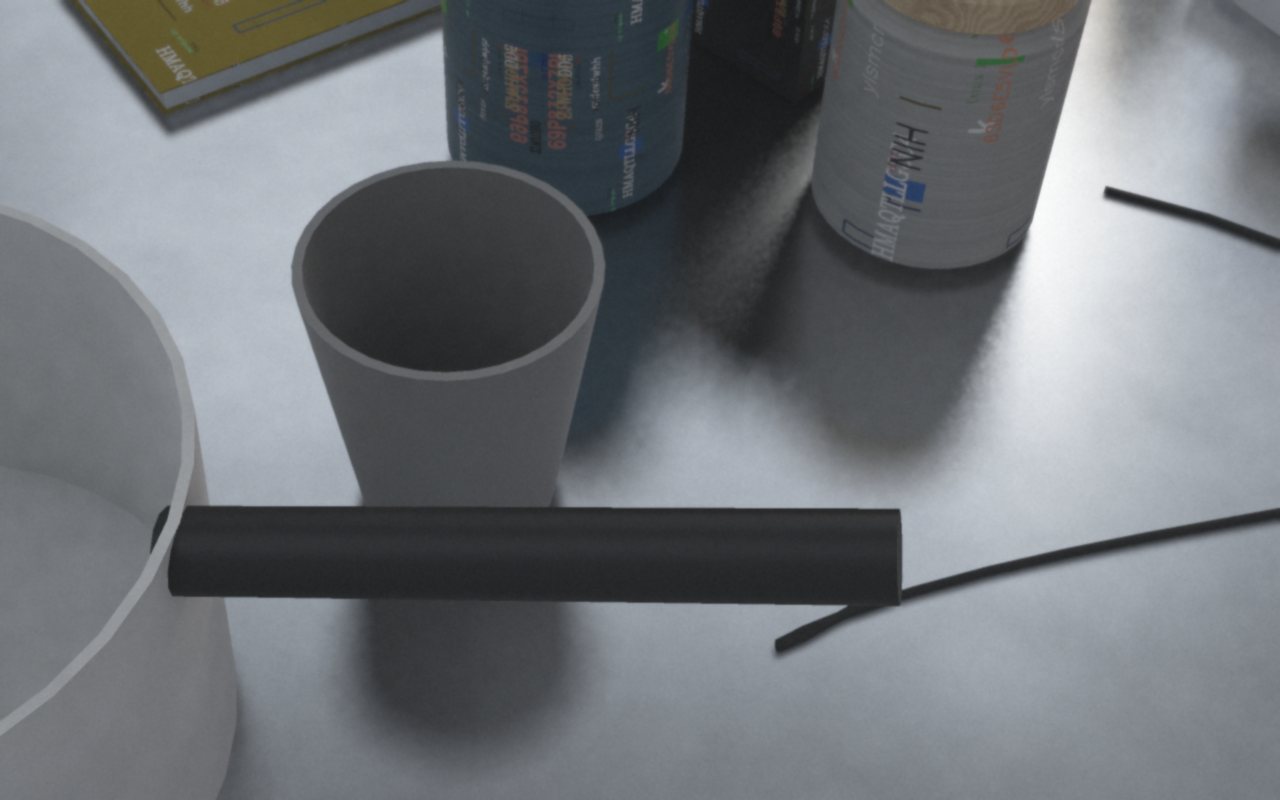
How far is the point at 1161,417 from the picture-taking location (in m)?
0.639

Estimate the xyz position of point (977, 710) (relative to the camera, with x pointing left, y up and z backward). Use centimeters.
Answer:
(-9.8, -9.0, -56.1)

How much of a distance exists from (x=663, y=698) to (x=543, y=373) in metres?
0.105

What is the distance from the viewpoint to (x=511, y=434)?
540 millimetres

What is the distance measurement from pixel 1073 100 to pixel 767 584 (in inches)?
15.16

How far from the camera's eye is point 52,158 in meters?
0.700

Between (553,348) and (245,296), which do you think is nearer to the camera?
(553,348)

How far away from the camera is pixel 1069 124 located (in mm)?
737

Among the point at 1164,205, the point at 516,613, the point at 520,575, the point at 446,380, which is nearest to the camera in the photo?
the point at 520,575

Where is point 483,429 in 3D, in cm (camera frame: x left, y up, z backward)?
(4.3, -0.8, -53.3)

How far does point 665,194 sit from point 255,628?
22.9 cm

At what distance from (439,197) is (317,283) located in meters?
0.047

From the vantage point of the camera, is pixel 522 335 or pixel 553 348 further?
pixel 522 335

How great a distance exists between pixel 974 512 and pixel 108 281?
0.898 feet

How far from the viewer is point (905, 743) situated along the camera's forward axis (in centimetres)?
55.2

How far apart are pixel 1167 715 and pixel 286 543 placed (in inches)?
10.61

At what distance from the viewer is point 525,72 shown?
63.6 centimetres

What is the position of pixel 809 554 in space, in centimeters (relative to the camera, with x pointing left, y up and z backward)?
(-3.7, -3.4, -42.0)

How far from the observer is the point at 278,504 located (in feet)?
1.968

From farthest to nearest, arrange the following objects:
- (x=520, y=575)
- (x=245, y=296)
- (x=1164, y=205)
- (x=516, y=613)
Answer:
(x=1164, y=205) → (x=245, y=296) → (x=516, y=613) → (x=520, y=575)

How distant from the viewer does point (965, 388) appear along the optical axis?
0.644 meters

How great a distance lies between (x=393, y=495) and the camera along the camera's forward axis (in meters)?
0.567

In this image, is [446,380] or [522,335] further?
[522,335]
